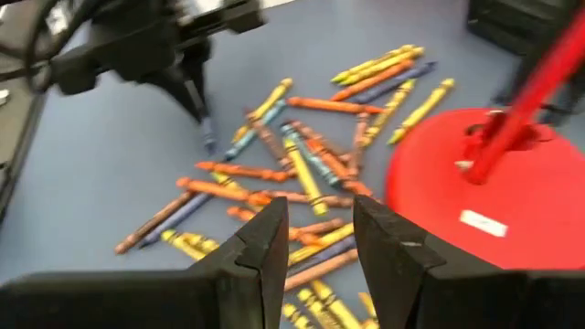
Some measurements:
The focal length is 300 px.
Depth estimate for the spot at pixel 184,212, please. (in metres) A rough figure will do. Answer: 0.27 metres
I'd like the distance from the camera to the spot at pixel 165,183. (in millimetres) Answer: 293 millimetres
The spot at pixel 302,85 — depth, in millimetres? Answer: 321 millimetres
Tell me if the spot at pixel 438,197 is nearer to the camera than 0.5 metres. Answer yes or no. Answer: yes
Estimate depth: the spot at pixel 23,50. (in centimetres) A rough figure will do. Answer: 23 centimetres
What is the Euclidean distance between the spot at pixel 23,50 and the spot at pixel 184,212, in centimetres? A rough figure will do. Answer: 18 centimetres
